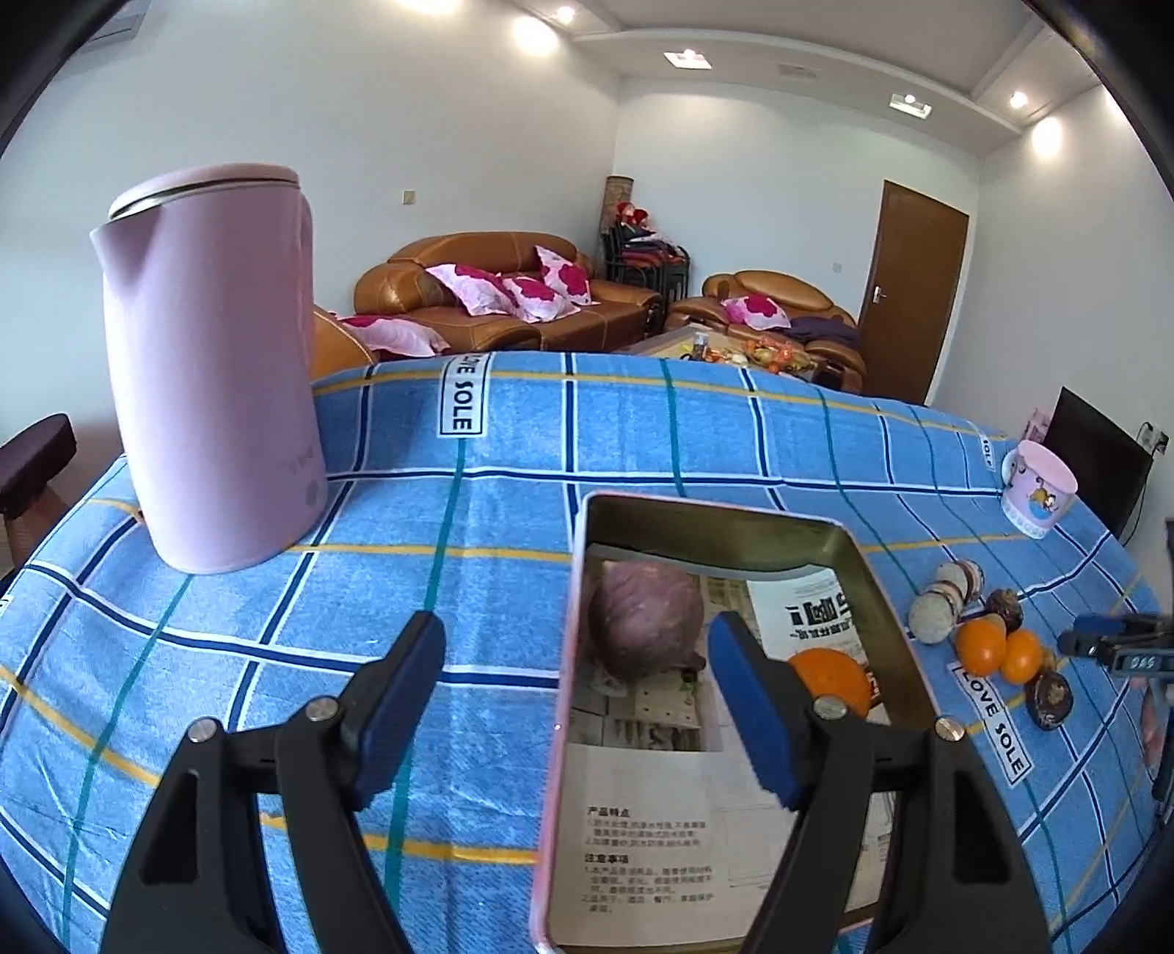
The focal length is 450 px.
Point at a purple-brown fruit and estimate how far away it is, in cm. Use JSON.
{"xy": [646, 610], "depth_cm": 16.1}
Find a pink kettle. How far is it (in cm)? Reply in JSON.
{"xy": [202, 468], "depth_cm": 17.2}
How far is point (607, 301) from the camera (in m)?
2.967
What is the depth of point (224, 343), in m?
0.157
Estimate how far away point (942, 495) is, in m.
0.358
